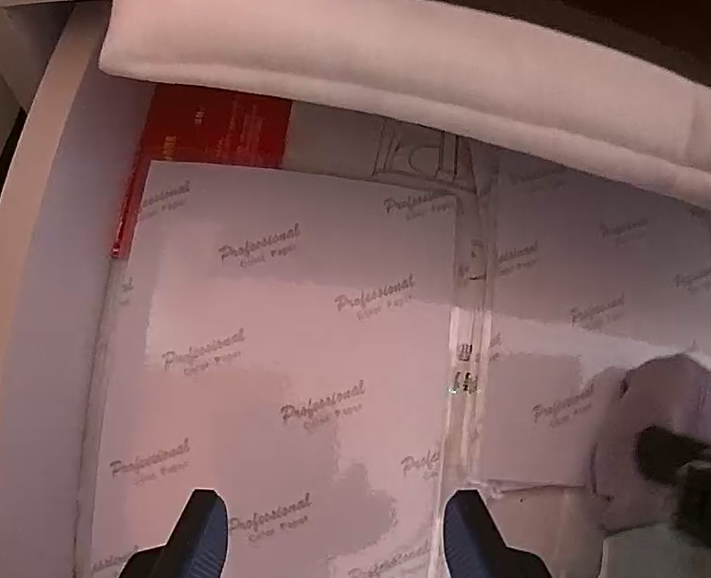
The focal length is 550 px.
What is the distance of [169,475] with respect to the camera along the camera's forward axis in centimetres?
18.5

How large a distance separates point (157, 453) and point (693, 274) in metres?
0.264

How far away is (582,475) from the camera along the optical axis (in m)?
0.207

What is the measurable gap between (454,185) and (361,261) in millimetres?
56

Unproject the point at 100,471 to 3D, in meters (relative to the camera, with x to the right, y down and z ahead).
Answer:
(-0.096, 0.067, 0.181)

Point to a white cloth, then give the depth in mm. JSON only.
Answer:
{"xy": [346, 44], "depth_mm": 121}

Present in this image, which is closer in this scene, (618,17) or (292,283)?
(618,17)

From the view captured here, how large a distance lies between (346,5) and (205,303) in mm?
125

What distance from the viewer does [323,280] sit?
0.213 meters

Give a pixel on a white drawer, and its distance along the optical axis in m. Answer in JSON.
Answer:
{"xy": [6, 357], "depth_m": 0.125}

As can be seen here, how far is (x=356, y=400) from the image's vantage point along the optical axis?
20.3 centimetres

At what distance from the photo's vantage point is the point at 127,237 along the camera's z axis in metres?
0.206

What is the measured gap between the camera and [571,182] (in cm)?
24.5

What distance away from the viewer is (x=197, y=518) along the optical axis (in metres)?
0.101

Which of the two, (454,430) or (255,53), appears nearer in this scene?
(255,53)

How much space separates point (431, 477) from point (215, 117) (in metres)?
0.174

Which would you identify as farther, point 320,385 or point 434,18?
point 320,385

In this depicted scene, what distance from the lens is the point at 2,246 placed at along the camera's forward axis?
13.4 cm

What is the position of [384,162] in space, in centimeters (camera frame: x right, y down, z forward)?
(1.2, -5.5, 23.1)

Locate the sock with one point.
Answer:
(687,393)
